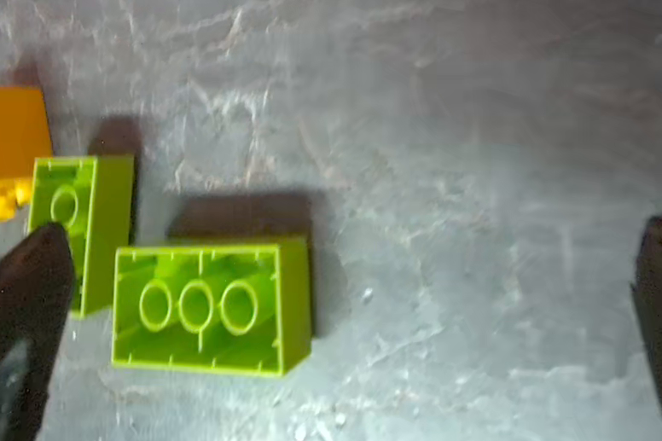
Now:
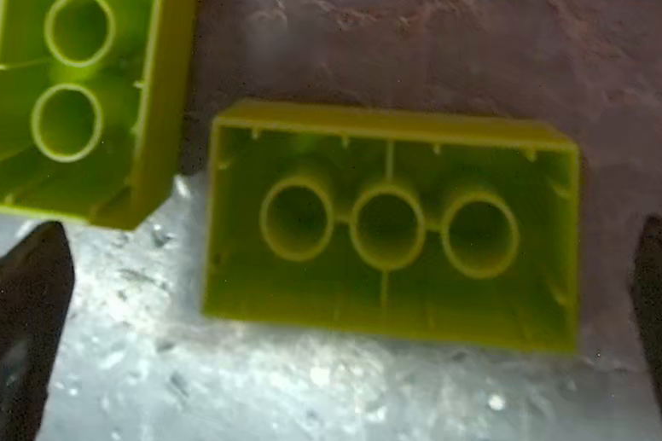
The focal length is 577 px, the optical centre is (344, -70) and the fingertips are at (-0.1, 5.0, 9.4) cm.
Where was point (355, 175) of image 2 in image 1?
[183, 277]
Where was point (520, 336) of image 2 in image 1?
[256, 367]
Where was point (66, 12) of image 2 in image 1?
[59, 201]
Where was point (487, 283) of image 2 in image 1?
[242, 337]
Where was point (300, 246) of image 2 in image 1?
[157, 322]
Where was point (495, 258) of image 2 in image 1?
[246, 321]
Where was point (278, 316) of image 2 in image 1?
[146, 362]
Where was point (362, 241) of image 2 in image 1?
[184, 316]
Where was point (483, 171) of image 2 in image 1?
[238, 268]
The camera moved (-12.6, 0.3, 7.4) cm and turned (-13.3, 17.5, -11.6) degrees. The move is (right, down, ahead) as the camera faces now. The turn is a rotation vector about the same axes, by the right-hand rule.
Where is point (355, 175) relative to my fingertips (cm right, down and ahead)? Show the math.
Same point in image 1: (183, 277)
Lens distortion: small
Without the rotation = (183, 277) rotated by (13.3, -17.5, 11.6) degrees = (-62, 95)
Disparity in x = -62 - 355 = -417 px
Pixels from centre = -62 - 344 = -406 px
Depth = (focal length × move right - pixels from centre × move ahead) / disparity = (577 × (-12.6) - (-406) × 7.4) / (-417) = (-7270.2 - (-3004.4)) / (-417) = -4265.8 / (-417) = 10.2 cm
Right of the camera ≈ 0.2 cm
Down from the camera ≈ 4.1 cm
From the fingertips = (right, down, depth) - fingertips = (0.2, 4.1, 10.2) - (-0.1, 5.0, 9.4) = (0.3, -0.9, 0.8) cm
Is that point where the fingertips would close? maybe
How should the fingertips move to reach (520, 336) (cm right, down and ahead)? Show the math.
Same point in image 1: (256, 367)
Lens distortion: small
Without the rotation = (256, 367) rotated by (13.3, -17.5, 11.6) degrees = (12, 179)
Disparity in x = 12 - 520 = -508 px
Pixels from centre = 12 - 344 = -332 px
Depth = (focal length × move right - pixels from centre × move ahead) / disparity = (577 × (-12.6) - (-332) × 7.4) / (-508) = (-7270.2 - (-2456.8)) / (-508) = -4813.4 / (-508) = 9.5 cm
Right of the camera ≈ 2.9 cm
Down from the camera ≈ 6.3 cm
From the fingertips = (right, down, depth) - fingertips = (2.9, 6.3, 9.5) - (-0.1, 5.0, 9.4) = (3.0, 1.3, 0.1) cm
Is that point where the fingertips would close? maybe
